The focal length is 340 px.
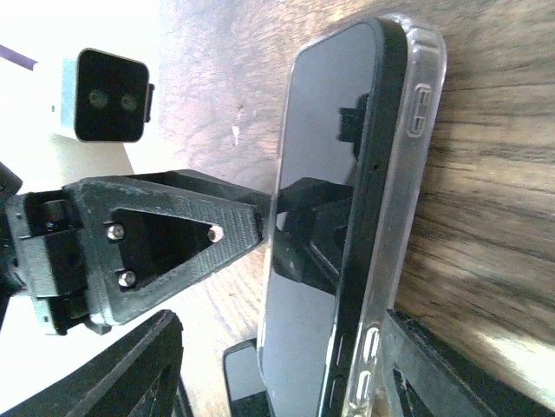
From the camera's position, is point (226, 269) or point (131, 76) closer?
point (131, 76)

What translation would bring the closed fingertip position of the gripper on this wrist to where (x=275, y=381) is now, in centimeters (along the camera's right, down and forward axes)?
(-0.2, 3.7, 4.3)

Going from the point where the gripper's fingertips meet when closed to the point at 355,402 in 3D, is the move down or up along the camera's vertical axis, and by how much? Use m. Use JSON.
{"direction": "down", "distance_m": 0.023}

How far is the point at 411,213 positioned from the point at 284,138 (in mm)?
66

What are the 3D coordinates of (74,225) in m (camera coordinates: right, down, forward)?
(-0.091, 0.008, 0.151)

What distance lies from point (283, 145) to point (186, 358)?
372 mm

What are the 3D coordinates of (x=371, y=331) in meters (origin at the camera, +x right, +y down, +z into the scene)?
(0.027, 0.034, 0.094)

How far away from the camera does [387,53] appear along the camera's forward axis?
0.078m

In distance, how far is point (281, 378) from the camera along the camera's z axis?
13.2 centimetres

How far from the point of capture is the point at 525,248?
0.238 feet

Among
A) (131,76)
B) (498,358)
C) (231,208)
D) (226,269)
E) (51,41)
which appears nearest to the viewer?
(498,358)

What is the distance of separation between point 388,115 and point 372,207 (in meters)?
0.022

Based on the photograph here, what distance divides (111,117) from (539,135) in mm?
170

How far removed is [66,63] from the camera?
0.483 feet

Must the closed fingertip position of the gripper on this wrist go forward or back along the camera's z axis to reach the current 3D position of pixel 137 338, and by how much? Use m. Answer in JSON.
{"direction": "back", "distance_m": 0.021}

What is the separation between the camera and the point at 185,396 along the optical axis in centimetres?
42.8

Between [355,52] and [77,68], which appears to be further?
[77,68]

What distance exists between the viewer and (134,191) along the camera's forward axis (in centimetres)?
14.2

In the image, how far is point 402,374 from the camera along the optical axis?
0.082 m

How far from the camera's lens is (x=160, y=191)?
14.1 cm

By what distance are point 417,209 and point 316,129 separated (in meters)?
0.040

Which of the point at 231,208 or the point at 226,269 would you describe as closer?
the point at 231,208

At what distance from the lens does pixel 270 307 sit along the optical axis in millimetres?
146

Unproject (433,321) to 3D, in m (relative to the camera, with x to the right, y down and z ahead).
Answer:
(0.044, 0.032, 0.094)

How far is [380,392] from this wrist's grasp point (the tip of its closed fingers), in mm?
46

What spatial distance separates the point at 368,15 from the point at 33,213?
15.2cm

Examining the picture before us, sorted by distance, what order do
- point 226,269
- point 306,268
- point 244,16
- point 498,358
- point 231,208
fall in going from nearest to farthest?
point 498,358 < point 306,268 < point 231,208 < point 244,16 < point 226,269
